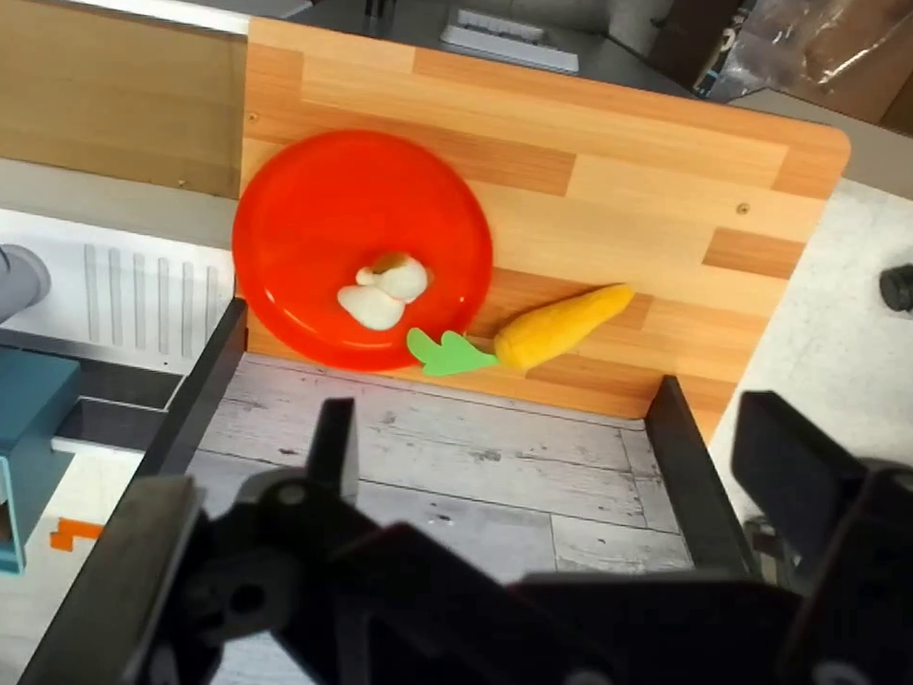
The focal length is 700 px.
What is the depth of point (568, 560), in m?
0.429
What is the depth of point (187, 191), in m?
0.599
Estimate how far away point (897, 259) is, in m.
1.065
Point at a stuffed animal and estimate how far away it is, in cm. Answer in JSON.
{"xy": [374, 307], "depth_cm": 48.8}
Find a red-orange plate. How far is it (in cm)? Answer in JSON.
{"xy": [318, 205], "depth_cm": 48.7}
